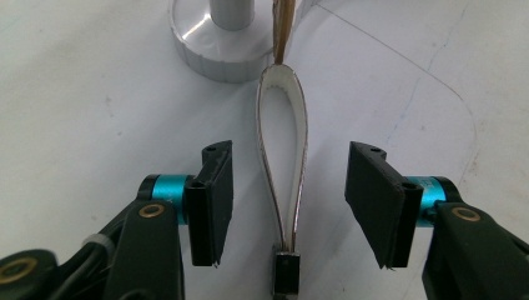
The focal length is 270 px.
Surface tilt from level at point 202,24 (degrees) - 2°
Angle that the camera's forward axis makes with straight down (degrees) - 17°
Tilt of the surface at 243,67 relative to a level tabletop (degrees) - 73°
